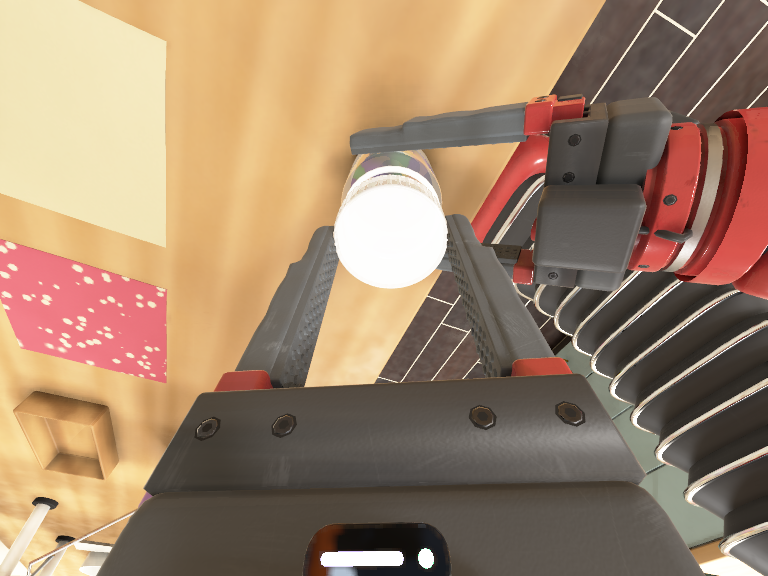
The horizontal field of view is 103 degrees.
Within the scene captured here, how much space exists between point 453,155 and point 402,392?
21.6 cm

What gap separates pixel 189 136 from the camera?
22.9 centimetres

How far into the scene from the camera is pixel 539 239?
0.135 metres

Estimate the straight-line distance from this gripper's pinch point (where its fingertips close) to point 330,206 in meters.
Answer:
0.111

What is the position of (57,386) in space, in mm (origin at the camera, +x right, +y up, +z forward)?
(-426, -129, 403)

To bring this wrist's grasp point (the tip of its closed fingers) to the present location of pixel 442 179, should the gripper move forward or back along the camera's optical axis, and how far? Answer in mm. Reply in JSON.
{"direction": "forward", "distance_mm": 78}

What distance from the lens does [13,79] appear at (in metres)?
0.210

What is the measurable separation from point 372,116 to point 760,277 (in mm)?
218

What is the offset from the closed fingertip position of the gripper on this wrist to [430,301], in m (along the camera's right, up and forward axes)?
(0.206, -0.089, 1.226)

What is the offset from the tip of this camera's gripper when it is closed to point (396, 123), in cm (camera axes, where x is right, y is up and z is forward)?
(0.5, 9.0, 5.6)

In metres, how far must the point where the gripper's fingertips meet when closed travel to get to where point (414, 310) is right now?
0.166

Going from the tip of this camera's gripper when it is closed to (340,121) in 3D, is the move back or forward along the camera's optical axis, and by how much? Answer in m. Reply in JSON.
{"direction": "forward", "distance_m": 0.056}

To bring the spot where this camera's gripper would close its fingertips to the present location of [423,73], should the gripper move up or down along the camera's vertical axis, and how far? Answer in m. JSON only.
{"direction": "up", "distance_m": 0.114}

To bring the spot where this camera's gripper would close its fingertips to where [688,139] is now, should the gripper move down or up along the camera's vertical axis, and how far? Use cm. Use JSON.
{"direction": "up", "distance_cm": 2.7}

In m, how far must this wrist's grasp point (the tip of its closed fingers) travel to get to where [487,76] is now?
0.135

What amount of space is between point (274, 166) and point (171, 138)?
0.248 feet

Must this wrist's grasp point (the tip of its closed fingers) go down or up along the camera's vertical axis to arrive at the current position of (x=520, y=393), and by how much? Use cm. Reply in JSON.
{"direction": "down", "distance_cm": 4.9}

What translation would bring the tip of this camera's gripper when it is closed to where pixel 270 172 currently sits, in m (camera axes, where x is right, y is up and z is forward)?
(-0.093, 0.062, 0.077)

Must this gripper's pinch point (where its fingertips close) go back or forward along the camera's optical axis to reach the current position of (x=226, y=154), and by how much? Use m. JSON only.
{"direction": "forward", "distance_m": 0.070}

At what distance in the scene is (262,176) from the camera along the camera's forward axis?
0.803 ft
